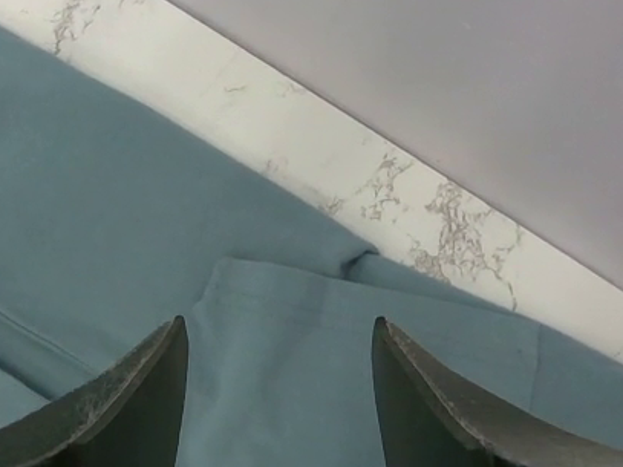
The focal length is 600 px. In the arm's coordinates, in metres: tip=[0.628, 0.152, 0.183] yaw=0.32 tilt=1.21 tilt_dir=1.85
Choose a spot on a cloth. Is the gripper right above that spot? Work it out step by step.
Cloth: pixel (49, 215)
Spot straight below the gripper: (246, 403)
Offset right in the image ≈ -0.107 m
Offset up in the image ≈ 0.098 m
Image right, in the arm's axes = (cos(yaw), sin(yaw)) = (cos(0.32), sin(0.32)) = (0.949, 0.315)
Image up, in the arm's axes = (-sin(yaw), cos(yaw)) = (-0.315, 0.949)
Move = offset right × image right + offset up × image up = -0.107 × (0.949, 0.315) + 0.098 × (-0.315, 0.949) = (-0.132, 0.059) m
New position = tip + move = (0.628, 0.152) + (-0.132, 0.059) = (0.496, 0.211) m
Length of the move = √((-0.132)² + 0.059²) = 0.145 m
Lined up (within 0.02 m)? 0.145 ≥ 0.02, so no
